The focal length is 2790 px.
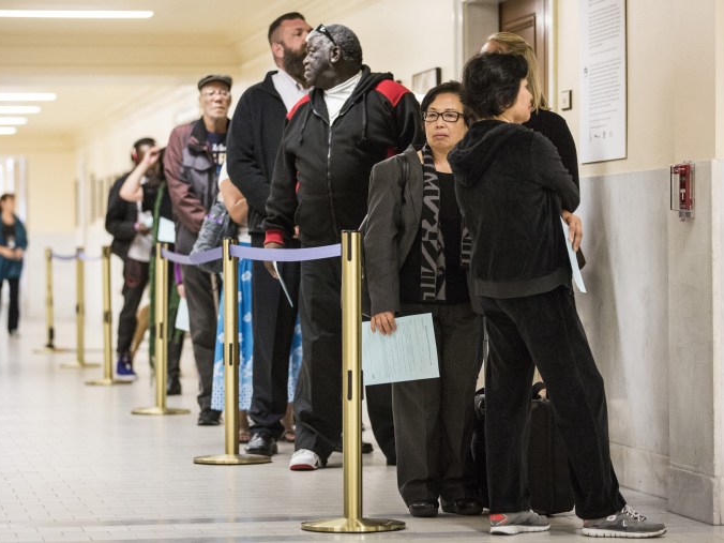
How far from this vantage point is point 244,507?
35.4 ft

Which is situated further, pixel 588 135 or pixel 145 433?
pixel 145 433

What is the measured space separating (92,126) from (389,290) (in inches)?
1545

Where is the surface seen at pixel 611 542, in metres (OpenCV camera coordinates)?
(0.82, 0.90, 9.22)

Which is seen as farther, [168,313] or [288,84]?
[168,313]

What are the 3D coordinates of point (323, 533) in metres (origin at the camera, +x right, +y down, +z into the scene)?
(-0.13, 0.90, 9.60)

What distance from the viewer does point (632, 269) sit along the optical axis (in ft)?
37.6

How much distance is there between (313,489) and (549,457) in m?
1.90

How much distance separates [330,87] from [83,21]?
12.9 metres

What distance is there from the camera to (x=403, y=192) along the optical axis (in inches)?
408

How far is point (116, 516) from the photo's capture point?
409 inches

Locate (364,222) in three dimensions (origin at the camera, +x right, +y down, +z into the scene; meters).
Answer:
(0.01, -0.19, 10.48)

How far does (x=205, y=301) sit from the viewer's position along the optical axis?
17.1 metres

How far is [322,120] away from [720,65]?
2.96 meters

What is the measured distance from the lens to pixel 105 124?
152 feet

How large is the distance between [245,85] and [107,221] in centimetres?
396

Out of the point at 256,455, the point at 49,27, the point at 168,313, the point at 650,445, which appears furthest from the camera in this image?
the point at 49,27

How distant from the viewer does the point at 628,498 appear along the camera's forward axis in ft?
36.7

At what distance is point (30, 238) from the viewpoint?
55.6 m

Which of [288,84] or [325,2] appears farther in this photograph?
[325,2]

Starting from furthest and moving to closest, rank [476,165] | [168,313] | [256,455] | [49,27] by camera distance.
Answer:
[49,27] > [168,313] > [256,455] > [476,165]

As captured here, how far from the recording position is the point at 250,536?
31.3 ft

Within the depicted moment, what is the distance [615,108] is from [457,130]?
5.06ft
